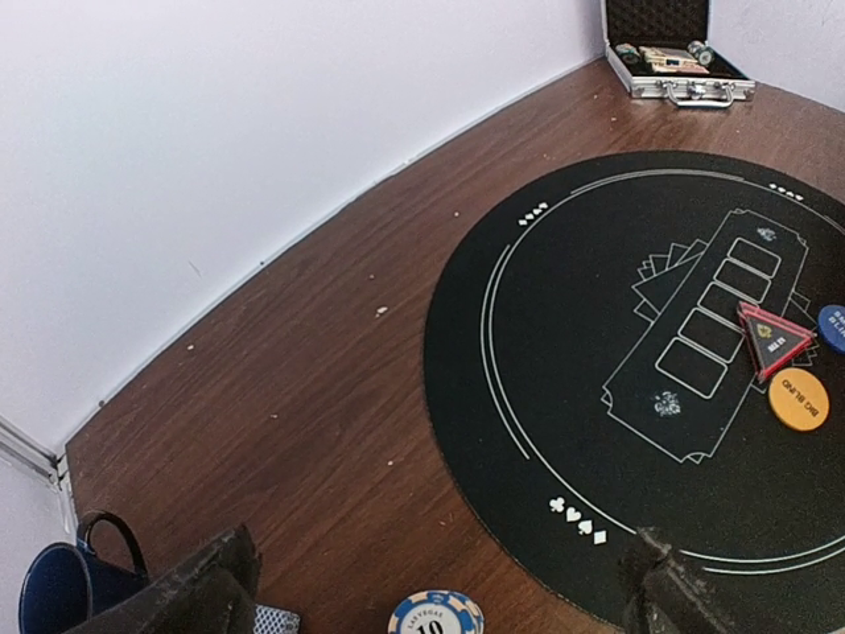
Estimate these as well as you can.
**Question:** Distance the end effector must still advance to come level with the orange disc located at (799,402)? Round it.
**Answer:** 0.13 m

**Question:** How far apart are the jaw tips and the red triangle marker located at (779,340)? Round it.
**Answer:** 0.31 m

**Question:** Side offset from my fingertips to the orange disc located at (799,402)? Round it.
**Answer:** Right 0.24 m

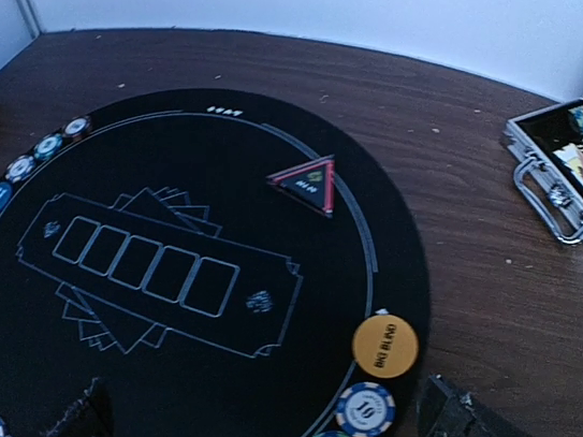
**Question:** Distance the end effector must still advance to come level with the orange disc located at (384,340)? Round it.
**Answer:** 0.12 m

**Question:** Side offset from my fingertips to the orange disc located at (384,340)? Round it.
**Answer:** Right 0.09 m

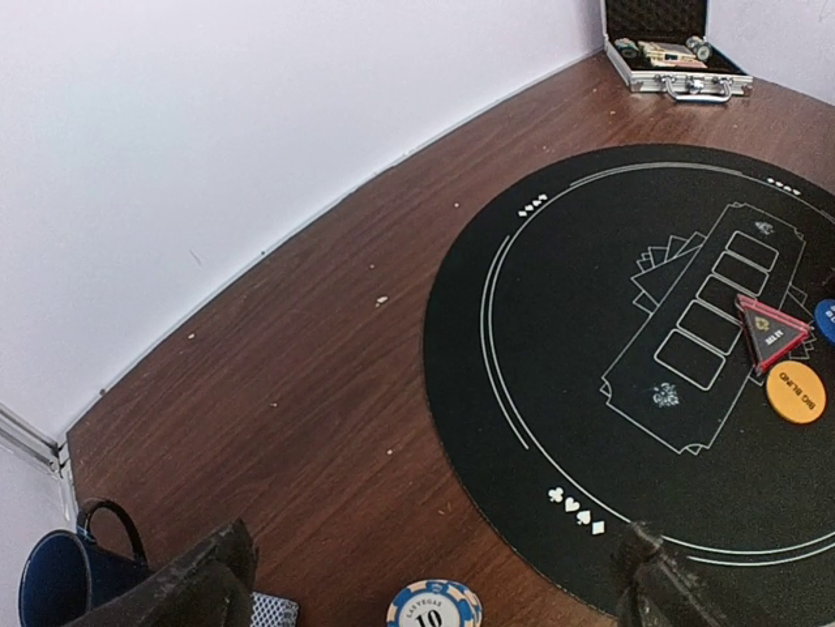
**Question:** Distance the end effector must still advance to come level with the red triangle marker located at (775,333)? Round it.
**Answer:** 0.17 m

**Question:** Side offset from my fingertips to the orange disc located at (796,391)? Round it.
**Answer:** Right 0.25 m

